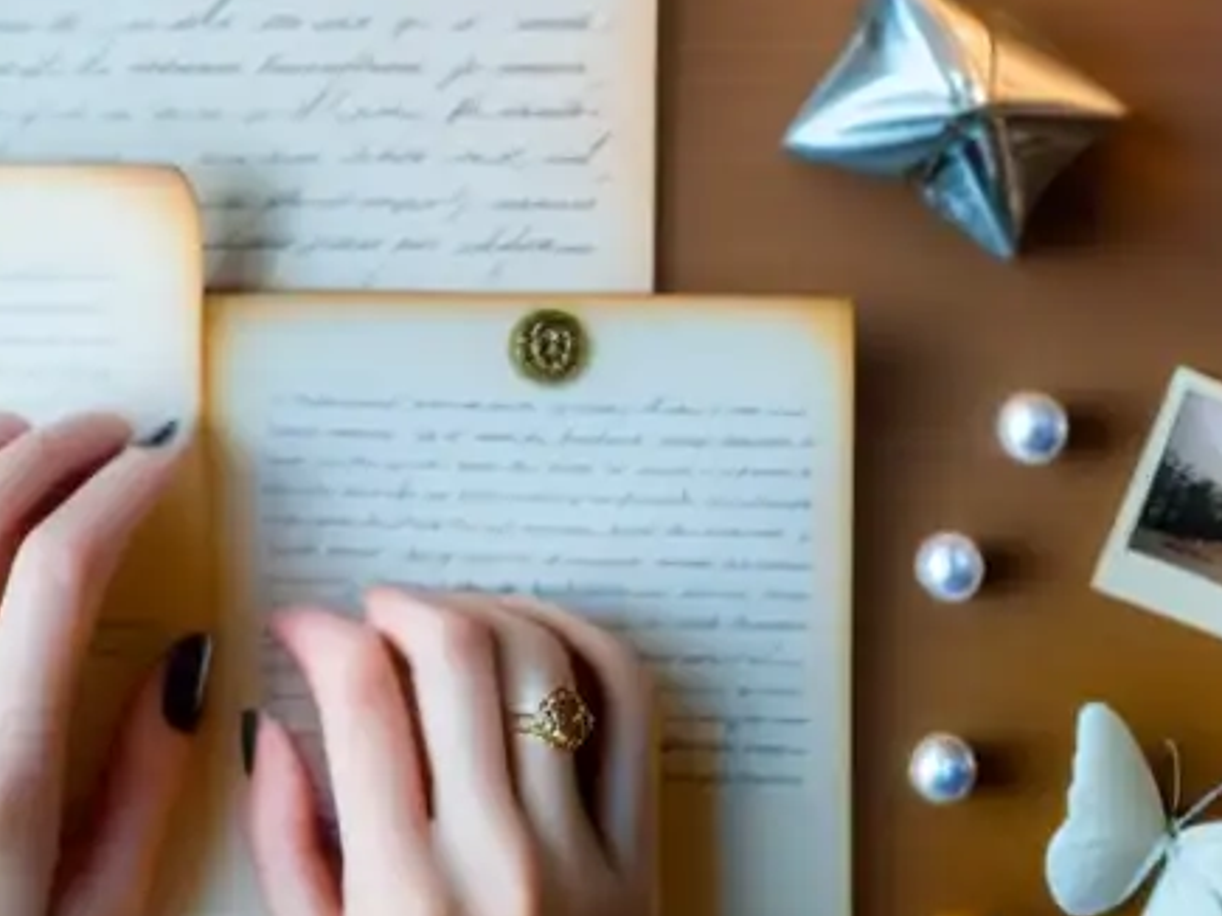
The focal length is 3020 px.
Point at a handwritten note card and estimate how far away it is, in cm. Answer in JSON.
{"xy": [175, 37], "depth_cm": 62.6}
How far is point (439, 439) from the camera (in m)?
0.620
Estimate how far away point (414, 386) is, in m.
0.619
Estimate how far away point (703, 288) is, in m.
0.629
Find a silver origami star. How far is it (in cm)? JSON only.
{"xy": [950, 110], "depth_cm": 60.1}
